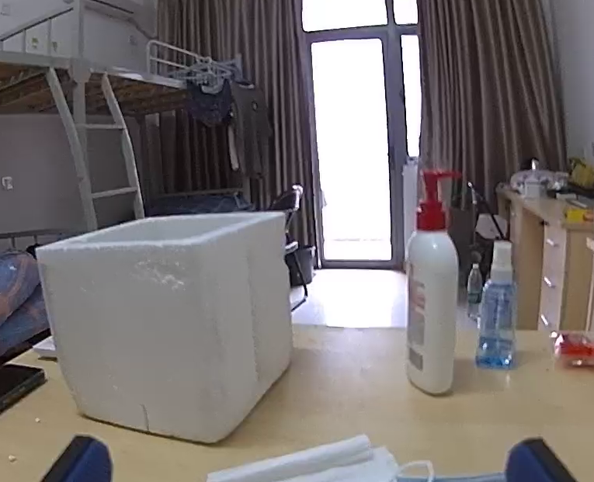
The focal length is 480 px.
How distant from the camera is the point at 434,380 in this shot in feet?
1.327

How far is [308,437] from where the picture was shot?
357 millimetres

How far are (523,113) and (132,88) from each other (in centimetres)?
276.8

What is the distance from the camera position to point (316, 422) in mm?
380

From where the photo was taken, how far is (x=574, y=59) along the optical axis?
107.47 inches

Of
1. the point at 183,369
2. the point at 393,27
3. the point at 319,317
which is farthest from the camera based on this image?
the point at 393,27

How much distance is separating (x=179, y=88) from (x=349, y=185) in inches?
67.05

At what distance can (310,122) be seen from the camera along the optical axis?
3.835m

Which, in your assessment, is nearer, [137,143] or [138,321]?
[138,321]

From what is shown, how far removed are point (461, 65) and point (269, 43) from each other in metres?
1.549

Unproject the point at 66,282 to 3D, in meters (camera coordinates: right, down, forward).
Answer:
(-0.193, 0.030, 0.366)

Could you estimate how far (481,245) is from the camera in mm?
2954

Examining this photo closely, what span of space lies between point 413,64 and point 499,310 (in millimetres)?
3613

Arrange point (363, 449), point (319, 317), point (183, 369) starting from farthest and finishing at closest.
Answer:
point (319, 317) → point (183, 369) → point (363, 449)

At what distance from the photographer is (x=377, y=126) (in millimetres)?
3826

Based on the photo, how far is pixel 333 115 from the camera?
390.3 cm

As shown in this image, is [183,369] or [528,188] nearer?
[183,369]

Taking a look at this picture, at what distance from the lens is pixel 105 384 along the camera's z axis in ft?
1.224

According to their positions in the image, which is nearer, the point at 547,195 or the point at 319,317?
the point at 547,195

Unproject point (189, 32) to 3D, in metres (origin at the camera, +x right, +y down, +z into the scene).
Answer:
(-0.963, -1.901, 3.929)

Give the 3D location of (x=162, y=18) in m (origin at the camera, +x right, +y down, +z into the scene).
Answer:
(-1.237, -2.104, 3.973)

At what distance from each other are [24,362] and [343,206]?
141.37 inches

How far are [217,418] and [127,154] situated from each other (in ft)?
6.528
